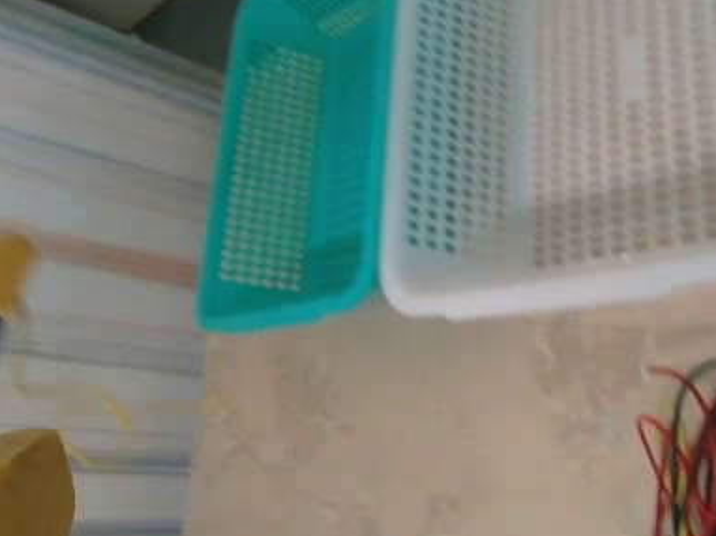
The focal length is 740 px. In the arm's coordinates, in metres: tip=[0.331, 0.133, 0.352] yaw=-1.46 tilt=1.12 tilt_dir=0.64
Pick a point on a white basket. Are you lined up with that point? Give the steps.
White basket: pixel (593, 134)
Spot straight below the gripper: right of the picture
Error right in the picture ≈ -0.168 m
Error up in the picture ≈ 0.242 m
Picture right, in the arm's axes = (cos(yaw), sin(yaw)) = (cos(-1.46), sin(-1.46)) = (0.111, -0.994)
Picture up, in the arm's axes = (-sin(yaw), cos(yaw)) = (0.994, 0.111)
Move = error right * picture right + error up * picture up = -0.168 * (0.111, -0.994) + 0.242 * (0.994, 0.111) = (0.222, 0.194) m
Goal = tip + move = (0.331, 0.133) + (0.222, 0.194) = (0.553, 0.327) m
Distance to move = sqrt(0.222^2 + 0.194^2) = 0.295 m
Lined up (within 0.02 m)? 0.295 >= 0.02, so no
